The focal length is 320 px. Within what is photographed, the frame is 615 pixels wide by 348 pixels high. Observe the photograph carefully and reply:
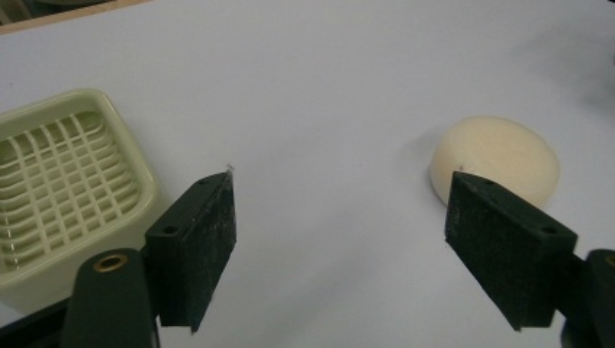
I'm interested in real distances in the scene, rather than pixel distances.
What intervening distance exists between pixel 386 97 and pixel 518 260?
20.3 centimetres

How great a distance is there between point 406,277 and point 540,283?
10.5cm

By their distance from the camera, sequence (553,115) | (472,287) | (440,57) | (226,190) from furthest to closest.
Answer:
(440,57)
(553,115)
(472,287)
(226,190)

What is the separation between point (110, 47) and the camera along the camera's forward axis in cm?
29.3

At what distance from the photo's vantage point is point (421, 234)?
0.183m

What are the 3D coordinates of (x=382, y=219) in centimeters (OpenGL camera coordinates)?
(4.4, -2.7, -18.8)

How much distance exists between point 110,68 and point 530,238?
0.319 metres

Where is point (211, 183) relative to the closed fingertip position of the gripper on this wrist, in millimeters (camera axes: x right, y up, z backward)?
(-38, 5, 22)

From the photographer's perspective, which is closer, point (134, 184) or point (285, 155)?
point (134, 184)

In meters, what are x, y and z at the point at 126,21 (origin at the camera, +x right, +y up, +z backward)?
(-0.187, 0.159, -0.323)

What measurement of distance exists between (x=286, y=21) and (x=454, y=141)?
0.230 metres

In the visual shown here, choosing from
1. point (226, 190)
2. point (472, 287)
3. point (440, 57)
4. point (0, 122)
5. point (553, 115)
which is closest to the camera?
point (226, 190)

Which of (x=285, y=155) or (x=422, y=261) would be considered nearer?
(x=422, y=261)

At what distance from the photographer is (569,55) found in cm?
30.3

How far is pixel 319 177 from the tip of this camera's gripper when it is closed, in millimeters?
93

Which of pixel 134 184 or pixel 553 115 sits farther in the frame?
pixel 553 115

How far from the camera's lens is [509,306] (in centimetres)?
7.4

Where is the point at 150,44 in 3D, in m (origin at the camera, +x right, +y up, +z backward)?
(-0.150, 0.124, -0.297)

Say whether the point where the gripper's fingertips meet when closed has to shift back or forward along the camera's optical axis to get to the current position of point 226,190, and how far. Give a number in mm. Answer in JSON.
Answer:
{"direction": "back", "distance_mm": 21}

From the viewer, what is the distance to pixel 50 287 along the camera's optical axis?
0.463 feet

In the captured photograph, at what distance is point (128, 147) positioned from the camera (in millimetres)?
176

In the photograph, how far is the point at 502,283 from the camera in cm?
7.7

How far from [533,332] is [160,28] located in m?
0.379

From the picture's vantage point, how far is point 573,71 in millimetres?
286

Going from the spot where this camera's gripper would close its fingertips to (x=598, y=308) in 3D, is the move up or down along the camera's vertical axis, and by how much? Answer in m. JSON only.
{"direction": "down", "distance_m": 0.016}

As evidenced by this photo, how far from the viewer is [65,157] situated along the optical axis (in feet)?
0.631

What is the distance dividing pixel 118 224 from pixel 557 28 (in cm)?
44.1
